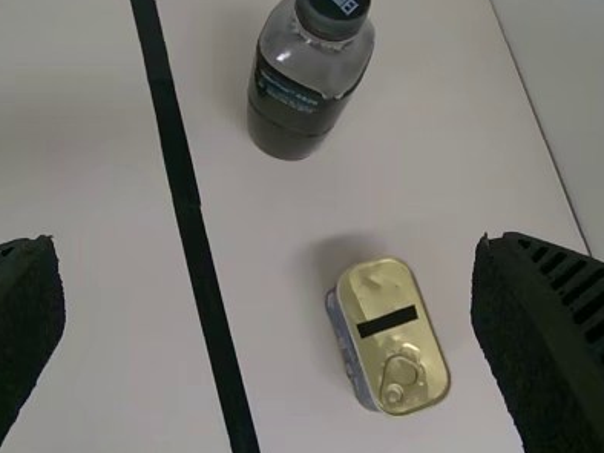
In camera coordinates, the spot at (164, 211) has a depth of 17.2 in.
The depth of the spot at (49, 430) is 15.0 in.
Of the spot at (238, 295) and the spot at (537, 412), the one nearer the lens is the spot at (537, 412).
